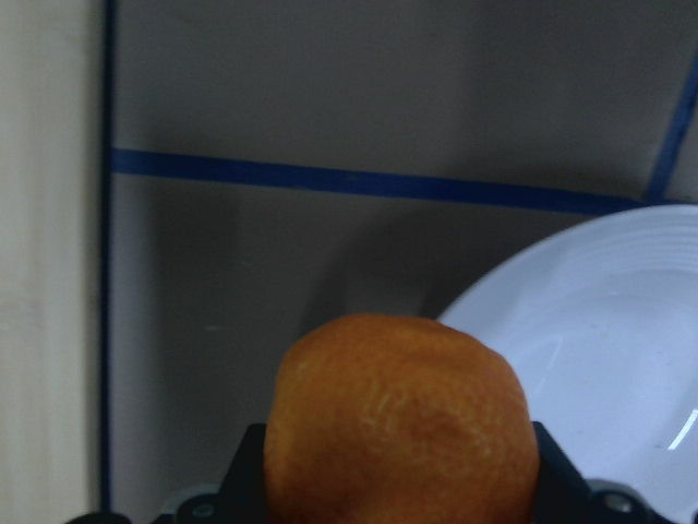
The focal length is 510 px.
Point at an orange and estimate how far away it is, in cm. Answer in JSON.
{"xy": [398, 425], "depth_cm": 12.7}
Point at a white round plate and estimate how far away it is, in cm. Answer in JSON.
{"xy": [590, 311], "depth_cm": 24.2}
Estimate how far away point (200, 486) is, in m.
0.266
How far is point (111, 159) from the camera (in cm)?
20.5
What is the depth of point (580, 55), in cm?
20.7
